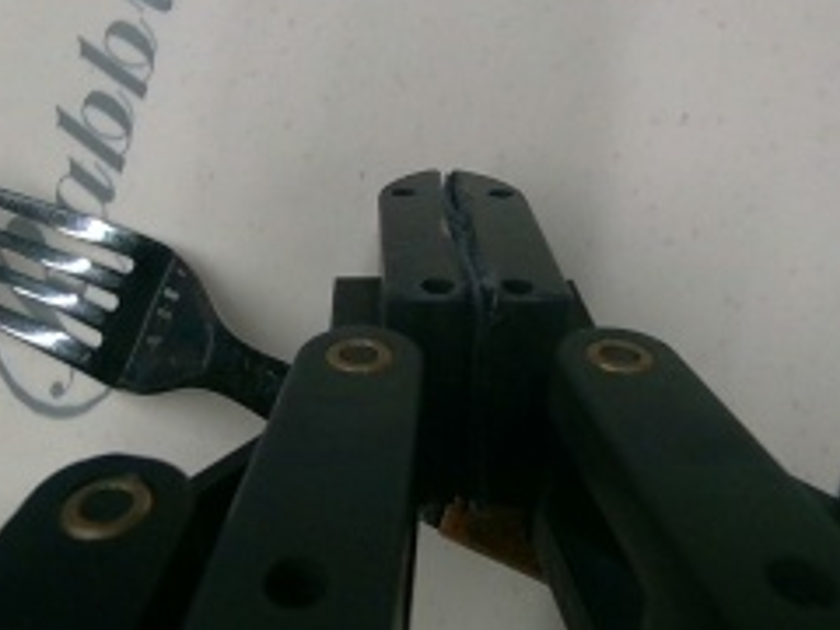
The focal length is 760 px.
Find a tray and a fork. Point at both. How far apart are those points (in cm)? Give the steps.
Tray: pixel (778, 61), depth ~ 10.5 cm
Fork: pixel (166, 348), depth ~ 12.1 cm
Difference in the image plane ~ 9.9 cm
Depth difference = 12.1 - 10.5 = 1.6 cm
Straight-line distance = sqrt(difference in the image plane**2 + depth difference**2) = sqrt(9.9**2 + 1.6**2) = 10.0 cm
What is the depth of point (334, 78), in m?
0.123
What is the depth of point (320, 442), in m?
0.065
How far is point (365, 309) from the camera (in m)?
0.091
